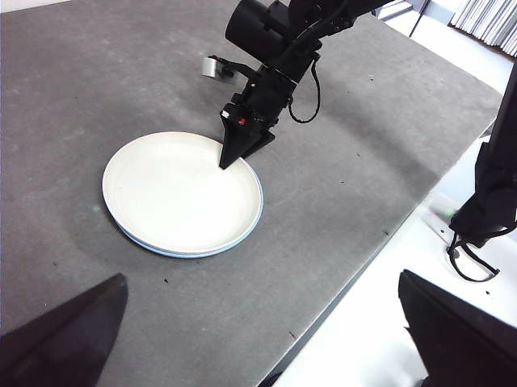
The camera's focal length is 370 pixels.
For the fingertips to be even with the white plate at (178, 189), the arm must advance 37.0 centimetres.
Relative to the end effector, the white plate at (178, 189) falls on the left.
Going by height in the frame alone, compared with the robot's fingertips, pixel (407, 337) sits lower.
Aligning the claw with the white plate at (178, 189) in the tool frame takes 11.9 centimetres left and 10.1 centimetres down.
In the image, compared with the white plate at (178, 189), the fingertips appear lower.
